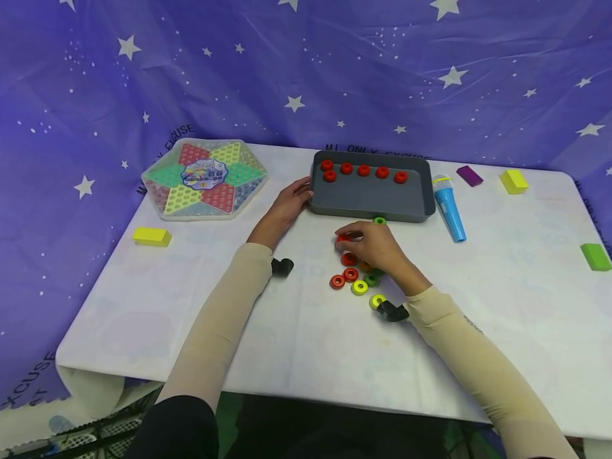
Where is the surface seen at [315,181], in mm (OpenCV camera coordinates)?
(22, -128, 694)

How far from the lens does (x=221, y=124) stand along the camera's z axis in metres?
0.764

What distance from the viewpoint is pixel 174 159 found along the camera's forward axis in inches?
28.13

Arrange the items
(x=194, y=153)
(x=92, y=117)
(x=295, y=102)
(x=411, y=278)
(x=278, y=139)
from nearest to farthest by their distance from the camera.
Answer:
1. (x=411, y=278)
2. (x=92, y=117)
3. (x=295, y=102)
4. (x=194, y=153)
5. (x=278, y=139)

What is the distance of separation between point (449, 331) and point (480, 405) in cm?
11.3

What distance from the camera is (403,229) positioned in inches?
24.28

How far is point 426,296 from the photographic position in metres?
0.424

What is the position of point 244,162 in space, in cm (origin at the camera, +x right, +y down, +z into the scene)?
(-14.9, -17.9, 70.5)

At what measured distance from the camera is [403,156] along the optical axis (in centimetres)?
74.6

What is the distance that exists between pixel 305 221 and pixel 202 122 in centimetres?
41.3

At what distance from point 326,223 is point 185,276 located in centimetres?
30.2

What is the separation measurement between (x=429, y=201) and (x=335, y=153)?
10.87 inches

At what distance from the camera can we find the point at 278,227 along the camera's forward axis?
1.770ft

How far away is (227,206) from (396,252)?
374 millimetres

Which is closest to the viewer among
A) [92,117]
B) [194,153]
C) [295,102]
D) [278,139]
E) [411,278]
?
[411,278]

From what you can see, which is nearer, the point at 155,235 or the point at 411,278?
the point at 411,278

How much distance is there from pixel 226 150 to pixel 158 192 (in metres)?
0.195

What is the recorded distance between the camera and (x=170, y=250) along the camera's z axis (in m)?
0.585

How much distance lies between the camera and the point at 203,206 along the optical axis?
63.9cm

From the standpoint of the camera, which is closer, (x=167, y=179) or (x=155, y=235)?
(x=155, y=235)

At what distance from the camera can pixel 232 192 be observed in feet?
2.169

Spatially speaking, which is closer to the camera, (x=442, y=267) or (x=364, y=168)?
(x=442, y=267)

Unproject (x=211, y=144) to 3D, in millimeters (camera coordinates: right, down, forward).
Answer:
(-240, -239, 746)
